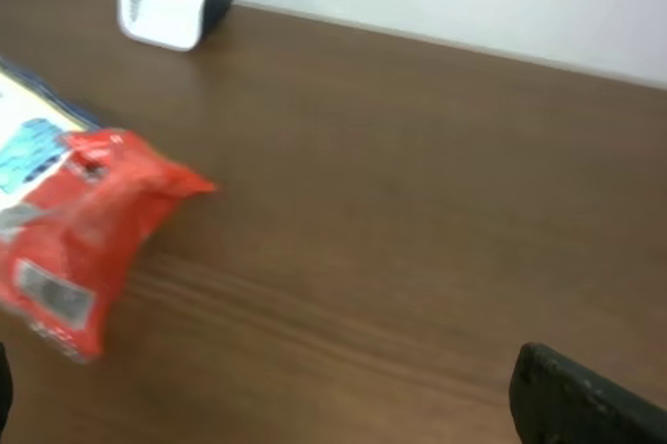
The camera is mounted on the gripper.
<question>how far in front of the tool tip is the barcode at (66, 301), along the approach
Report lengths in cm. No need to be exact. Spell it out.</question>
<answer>fourteen centimetres</answer>
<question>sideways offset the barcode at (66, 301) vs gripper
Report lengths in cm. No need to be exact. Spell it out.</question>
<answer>left ten centimetres</answer>
